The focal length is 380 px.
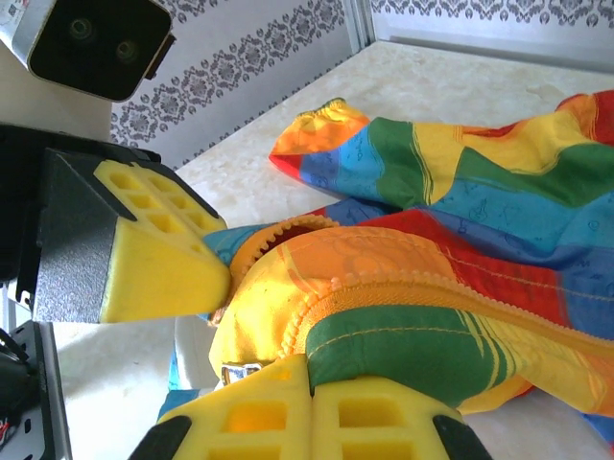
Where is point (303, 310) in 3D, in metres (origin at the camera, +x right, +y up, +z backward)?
(-0.001, -0.018, -0.090)

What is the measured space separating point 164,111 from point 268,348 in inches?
25.30

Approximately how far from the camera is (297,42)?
0.732 metres

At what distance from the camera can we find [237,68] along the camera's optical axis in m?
0.688

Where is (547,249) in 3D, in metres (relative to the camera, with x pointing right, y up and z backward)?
(0.188, -0.012, -0.293)

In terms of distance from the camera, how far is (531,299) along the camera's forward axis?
0.252 m

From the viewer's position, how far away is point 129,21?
13.4 cm

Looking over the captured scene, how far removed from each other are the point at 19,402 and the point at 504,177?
1.689 feet

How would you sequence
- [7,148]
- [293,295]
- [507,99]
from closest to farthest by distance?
[293,295], [7,148], [507,99]

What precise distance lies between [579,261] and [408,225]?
12.4 cm

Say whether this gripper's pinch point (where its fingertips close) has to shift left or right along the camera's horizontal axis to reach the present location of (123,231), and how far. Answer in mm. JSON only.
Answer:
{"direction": "left", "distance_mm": 55}

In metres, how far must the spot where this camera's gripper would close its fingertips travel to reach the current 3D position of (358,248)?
0.034

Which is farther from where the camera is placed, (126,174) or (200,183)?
(200,183)

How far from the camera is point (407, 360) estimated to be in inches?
3.05

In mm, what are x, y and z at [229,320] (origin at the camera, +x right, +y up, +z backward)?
(-24, -26, -115)

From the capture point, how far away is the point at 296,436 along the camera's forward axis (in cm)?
5.8

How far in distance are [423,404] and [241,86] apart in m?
0.726

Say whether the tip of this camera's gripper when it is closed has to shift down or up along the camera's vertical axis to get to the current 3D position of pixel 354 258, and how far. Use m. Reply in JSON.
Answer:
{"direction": "up", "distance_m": 0.029}

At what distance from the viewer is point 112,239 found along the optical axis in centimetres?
11.3

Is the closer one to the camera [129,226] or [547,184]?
[129,226]

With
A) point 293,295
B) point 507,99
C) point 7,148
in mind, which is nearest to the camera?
point 293,295

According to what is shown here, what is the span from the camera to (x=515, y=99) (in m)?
0.479

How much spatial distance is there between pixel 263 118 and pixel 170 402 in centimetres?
48.3

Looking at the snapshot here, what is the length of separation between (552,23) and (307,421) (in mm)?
641

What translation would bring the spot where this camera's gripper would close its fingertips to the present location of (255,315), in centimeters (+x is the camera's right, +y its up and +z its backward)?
(-1.5, 1.2, -1.2)

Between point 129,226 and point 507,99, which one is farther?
point 507,99

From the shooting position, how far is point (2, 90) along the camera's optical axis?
0.131 metres
